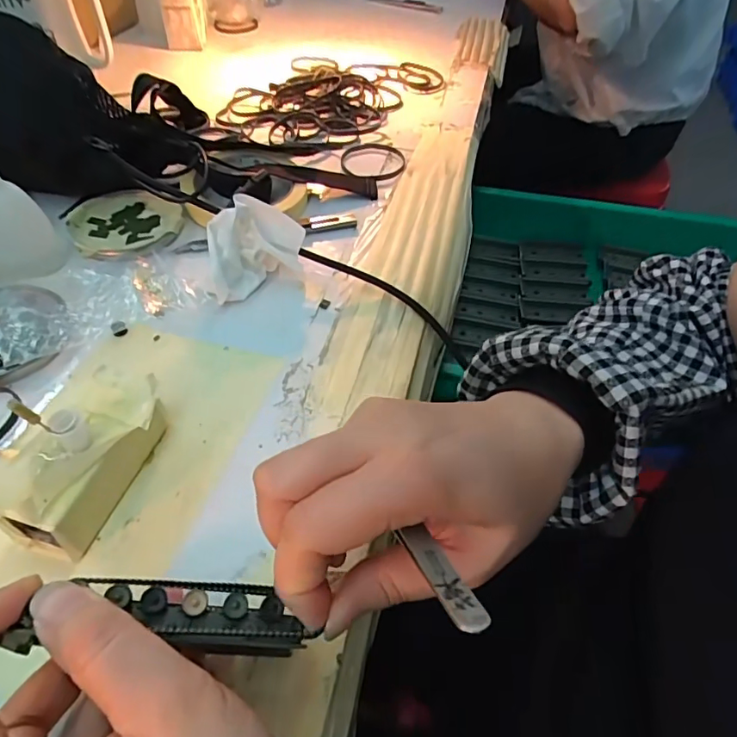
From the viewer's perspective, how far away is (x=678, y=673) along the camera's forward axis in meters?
0.267

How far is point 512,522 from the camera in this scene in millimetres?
183

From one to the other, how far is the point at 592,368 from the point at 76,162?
38.2 cm

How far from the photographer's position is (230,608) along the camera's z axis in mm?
178

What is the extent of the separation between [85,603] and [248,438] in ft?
0.422

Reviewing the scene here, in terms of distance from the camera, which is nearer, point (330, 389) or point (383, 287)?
point (330, 389)

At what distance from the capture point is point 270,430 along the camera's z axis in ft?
0.927

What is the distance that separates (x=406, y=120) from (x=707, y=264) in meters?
0.347

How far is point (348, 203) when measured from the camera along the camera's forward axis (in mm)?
436

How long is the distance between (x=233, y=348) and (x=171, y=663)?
200 millimetres

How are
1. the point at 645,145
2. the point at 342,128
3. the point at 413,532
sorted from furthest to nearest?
1. the point at 645,145
2. the point at 342,128
3. the point at 413,532

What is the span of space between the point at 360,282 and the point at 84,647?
0.855 feet

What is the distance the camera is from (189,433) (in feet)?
0.915

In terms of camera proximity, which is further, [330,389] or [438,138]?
[438,138]

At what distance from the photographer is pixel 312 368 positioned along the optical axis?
1.024 feet

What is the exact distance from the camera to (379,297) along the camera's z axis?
1.136ft

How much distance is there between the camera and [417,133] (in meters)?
0.526

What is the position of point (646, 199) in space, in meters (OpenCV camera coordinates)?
(0.614, -0.374, 1.141)

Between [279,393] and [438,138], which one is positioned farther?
[438,138]

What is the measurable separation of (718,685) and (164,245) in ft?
1.402

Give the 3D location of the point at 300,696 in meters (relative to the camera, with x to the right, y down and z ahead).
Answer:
(-0.027, 0.129, 0.203)

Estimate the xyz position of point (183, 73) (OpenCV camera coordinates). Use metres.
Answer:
(-0.235, -0.375, 0.656)

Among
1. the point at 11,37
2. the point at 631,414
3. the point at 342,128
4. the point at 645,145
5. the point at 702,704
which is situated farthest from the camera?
the point at 645,145
